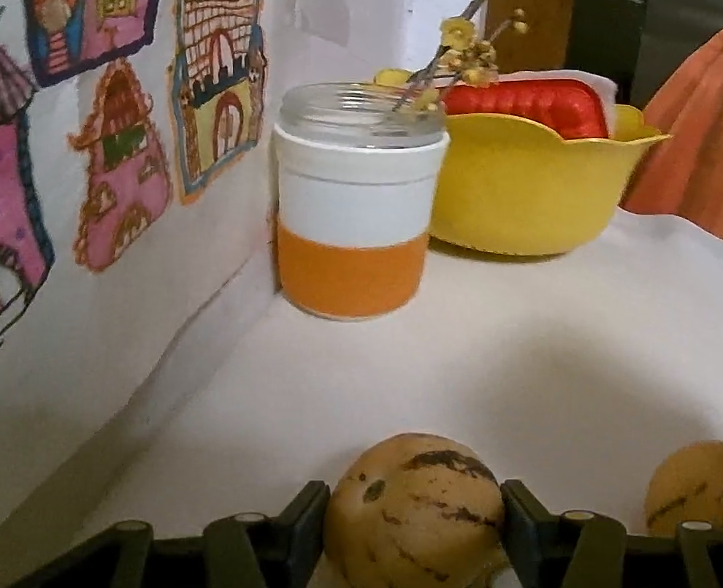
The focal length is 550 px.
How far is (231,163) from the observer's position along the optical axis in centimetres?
22.1

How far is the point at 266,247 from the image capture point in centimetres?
28.2

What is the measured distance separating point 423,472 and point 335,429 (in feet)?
0.274

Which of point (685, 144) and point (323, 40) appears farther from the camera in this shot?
point (685, 144)

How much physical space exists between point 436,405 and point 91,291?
5.68 inches

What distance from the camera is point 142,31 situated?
141 mm

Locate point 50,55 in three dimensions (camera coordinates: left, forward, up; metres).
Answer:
(0.077, 0.108, 0.061)

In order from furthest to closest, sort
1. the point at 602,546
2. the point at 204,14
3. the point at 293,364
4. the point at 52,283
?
the point at 293,364
the point at 204,14
the point at 52,283
the point at 602,546

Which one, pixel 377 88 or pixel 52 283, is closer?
pixel 52 283

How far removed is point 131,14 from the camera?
0.437 ft

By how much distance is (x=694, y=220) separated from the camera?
658mm

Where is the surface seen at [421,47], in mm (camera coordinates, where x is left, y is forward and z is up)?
(-50, 465, 231)

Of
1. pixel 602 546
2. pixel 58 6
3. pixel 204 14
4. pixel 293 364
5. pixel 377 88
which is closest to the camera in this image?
pixel 602 546

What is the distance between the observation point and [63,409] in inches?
5.34

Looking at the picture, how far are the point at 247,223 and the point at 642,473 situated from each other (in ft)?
0.678

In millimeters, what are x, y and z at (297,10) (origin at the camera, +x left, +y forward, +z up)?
(36, 253, 148)

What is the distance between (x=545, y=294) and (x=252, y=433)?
0.197 metres

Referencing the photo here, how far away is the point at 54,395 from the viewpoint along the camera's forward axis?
132 millimetres

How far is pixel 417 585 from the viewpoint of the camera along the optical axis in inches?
4.67

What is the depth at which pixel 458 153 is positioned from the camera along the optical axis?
0.949ft

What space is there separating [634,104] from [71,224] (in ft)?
2.251

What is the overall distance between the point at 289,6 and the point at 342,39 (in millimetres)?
85

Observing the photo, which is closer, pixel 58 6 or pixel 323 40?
pixel 58 6
